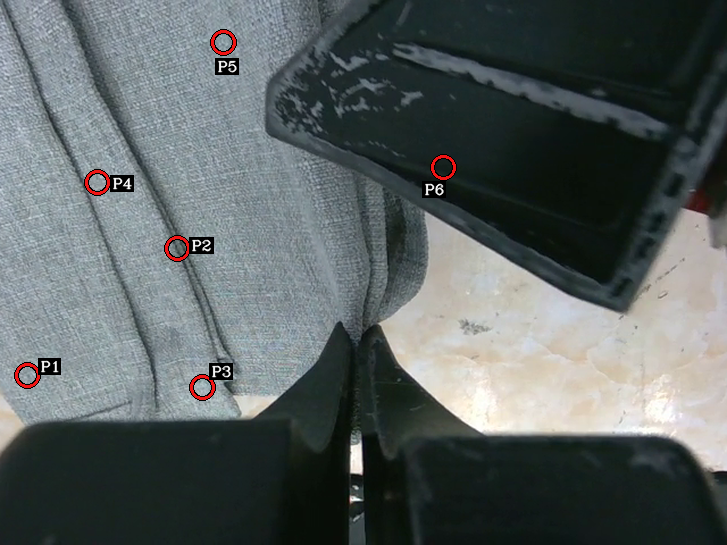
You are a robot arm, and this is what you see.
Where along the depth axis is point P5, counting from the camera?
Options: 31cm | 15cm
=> 15cm
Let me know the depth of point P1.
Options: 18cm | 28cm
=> 18cm
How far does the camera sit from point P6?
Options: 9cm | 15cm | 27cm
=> 9cm
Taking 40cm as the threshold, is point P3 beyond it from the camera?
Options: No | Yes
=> No
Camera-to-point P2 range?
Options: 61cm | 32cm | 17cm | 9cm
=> 17cm
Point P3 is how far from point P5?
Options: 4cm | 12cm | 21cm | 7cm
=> 12cm
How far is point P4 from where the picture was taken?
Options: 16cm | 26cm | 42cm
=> 16cm
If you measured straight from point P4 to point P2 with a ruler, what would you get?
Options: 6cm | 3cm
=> 3cm
